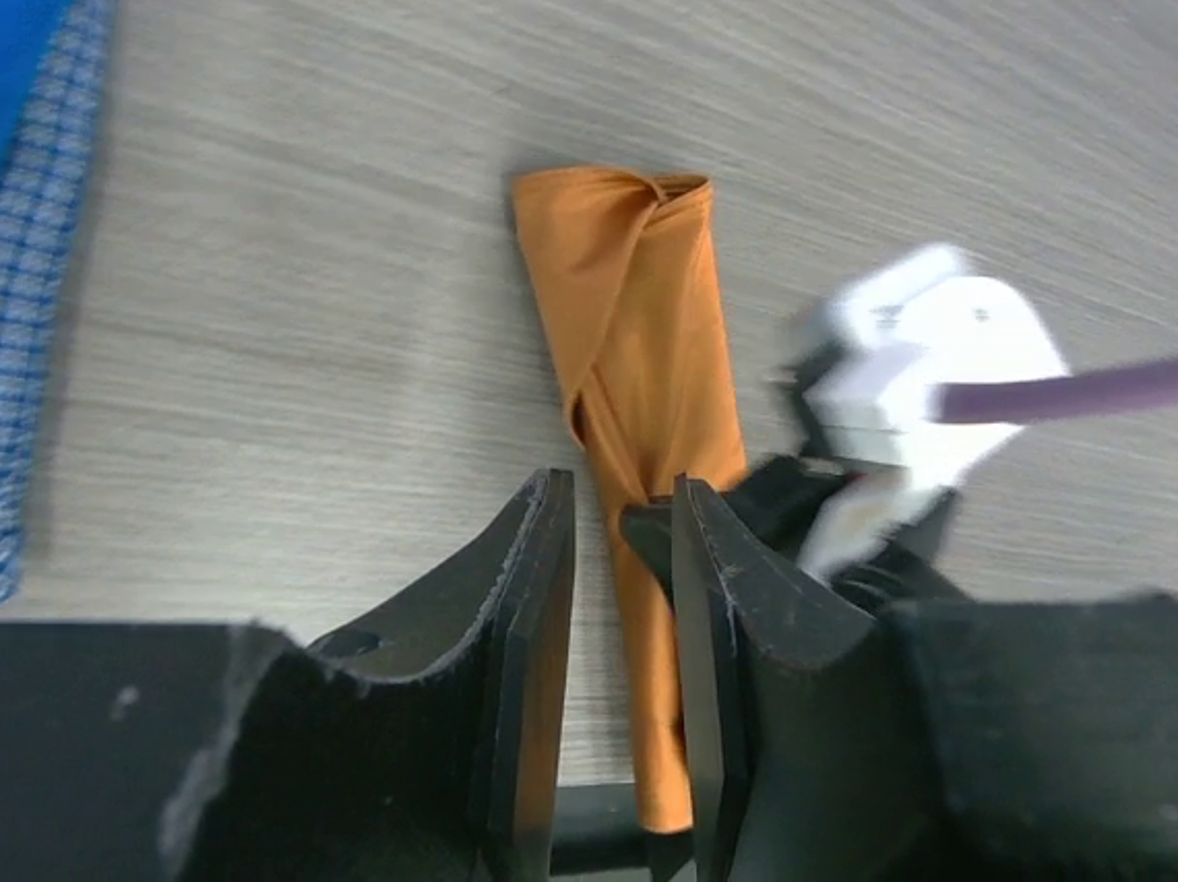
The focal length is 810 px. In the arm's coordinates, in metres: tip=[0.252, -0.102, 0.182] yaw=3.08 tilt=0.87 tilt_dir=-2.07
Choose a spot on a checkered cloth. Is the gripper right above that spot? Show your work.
Checkered cloth: pixel (32, 211)
Spot straight below the gripper: (413, 394)
Offset right in the picture ≈ -0.109 m
Offset up in the picture ≈ 0.059 m
Picture right, in the arm's axes = (cos(yaw), sin(yaw)) = (cos(3.08), sin(3.08)) = (-0.998, 0.062)
Picture up, in the arm's axes = (-sin(yaw), cos(yaw)) = (-0.062, -0.998)
Move = offset right × picture right + offset up × picture up = -0.109 × (-0.998, 0.062) + 0.059 × (-0.062, -0.998) = (0.105, -0.066) m
New position = tip + move = (0.252, -0.102) + (0.105, -0.066) = (0.357, -0.168) m
Length of the move = √(0.105² + (-0.066)²) = 0.124 m
Lined up (within 0.02 m)? 0.124 ≥ 0.02, so no
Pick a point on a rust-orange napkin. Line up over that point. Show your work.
Rust-orange napkin: pixel (616, 240)
Spot straight below the gripper: (413, 394)
Offset right in the picture ≈ 0.075 m
Offset up in the picture ≈ 0.058 m
Picture right, in the arm's axes = (cos(yaw), sin(yaw)) = (cos(3.08), sin(3.08)) = (-0.998, 0.062)
Picture up, in the arm's axes = (-sin(yaw), cos(yaw)) = (-0.062, -0.998)
Move = offset right × picture right + offset up × picture up = 0.075 × (-0.998, 0.062) + 0.058 × (-0.062, -0.998) = (-0.078, -0.053) m
New position = tip + move = (0.252, -0.102) + (-0.078, -0.053) = (0.174, -0.155) m
Length of the move = √((-0.078)² + (-0.053)²) = 0.094 m
Lined up to begin with (within 0.02 m)? 0.094 ≥ 0.02, so no
